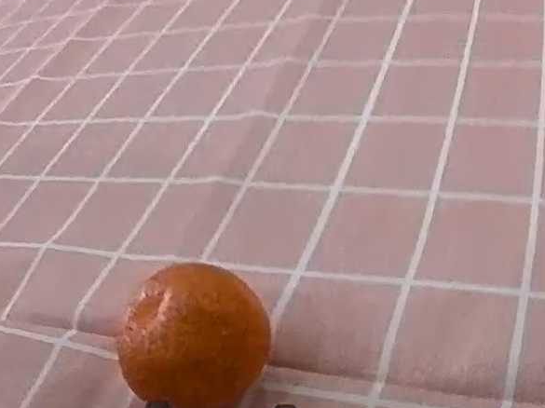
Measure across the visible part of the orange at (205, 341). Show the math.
Physical size ≈ 4.4 cm
Opposite edges: (125, 314), (266, 362)
Apparent size = √((266 − 125)² + (362 − 314)²) = 149 px
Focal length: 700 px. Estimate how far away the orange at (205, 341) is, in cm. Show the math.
Distance from the camera = focal length × physical size / apparent size = 700 × 4.4 / 149 = 20.7 cm
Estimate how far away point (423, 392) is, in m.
0.20
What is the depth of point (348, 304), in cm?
22.9
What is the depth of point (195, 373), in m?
0.19
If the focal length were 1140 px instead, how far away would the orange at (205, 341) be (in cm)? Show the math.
Distance from the camera = focal length × physical size / apparent size = 1140 × 4.4 / 149 = 33.7 cm
